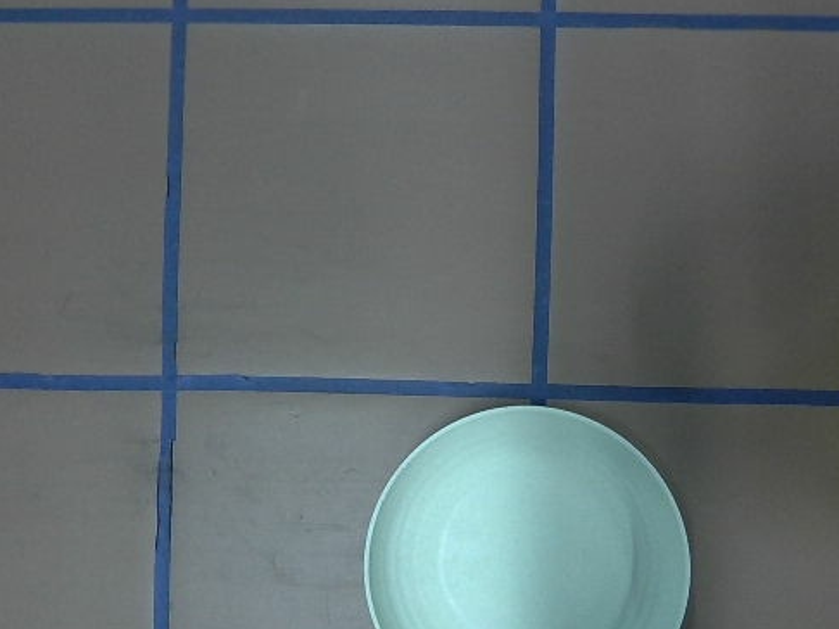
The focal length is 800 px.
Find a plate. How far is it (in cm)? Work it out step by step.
Location: (529, 545)
Endpoints: (365, 568), (689, 568)
Size in the image = 689 − 365 = 324 px
Physical size ≈ 20.0 cm
Depth = focal length × physical size / size in the image = 800 × 20.0 / 324 = 49.4 cm
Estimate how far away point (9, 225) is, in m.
0.530
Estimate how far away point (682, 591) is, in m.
0.489
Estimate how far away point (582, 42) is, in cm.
51.7
